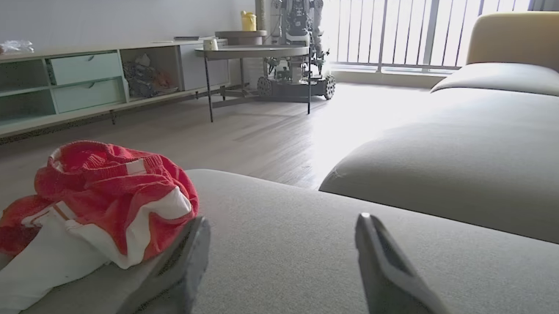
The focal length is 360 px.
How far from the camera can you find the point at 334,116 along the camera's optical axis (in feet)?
8.227

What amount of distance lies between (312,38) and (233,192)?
259.2cm

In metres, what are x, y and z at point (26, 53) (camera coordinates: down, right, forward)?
(-0.524, -1.277, 1.809)

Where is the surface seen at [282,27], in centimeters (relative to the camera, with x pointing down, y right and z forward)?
(-102.2, 2.2, 289.0)

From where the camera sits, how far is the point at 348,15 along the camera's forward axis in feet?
12.391

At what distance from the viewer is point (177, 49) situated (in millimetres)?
2522

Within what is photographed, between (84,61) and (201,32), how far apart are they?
51.71 inches

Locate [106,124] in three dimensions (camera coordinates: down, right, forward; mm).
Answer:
(-226, -1185, 2487)

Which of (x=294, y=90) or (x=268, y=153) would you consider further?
(x=294, y=90)

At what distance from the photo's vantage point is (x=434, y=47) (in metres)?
3.440

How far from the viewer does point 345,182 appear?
69.4 cm

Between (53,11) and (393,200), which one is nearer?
(393,200)

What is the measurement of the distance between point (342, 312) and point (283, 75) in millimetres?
2979

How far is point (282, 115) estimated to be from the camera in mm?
2582

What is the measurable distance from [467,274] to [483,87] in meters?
1.472

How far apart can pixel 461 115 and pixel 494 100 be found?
26.0 cm

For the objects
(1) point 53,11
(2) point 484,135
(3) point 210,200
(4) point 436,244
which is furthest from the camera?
(1) point 53,11

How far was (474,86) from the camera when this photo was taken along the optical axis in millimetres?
1599

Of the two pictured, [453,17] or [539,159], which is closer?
[539,159]

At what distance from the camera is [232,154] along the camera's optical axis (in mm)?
1825

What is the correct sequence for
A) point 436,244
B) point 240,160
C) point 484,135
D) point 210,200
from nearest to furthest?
point 436,244 < point 210,200 < point 484,135 < point 240,160

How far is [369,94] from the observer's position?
10.390 ft

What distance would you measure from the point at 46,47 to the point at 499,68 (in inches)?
103.09
